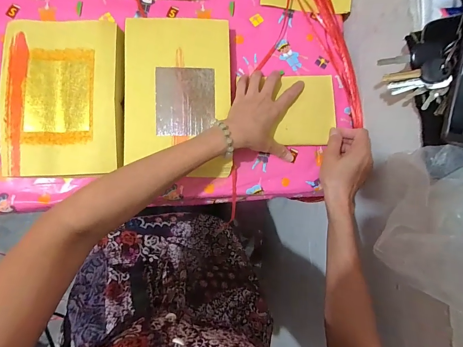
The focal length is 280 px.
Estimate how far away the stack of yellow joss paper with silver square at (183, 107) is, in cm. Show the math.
Edges: (191, 18), (192, 177)
Real size: about 25.0 cm
Size in pixels = sqrt((192 - 191)^2 + (177 - 18)^2) = 159 px
Distance from the camera = focal length * real size / size in pixels = 280 * 25.0 / 159 = 44.0 cm
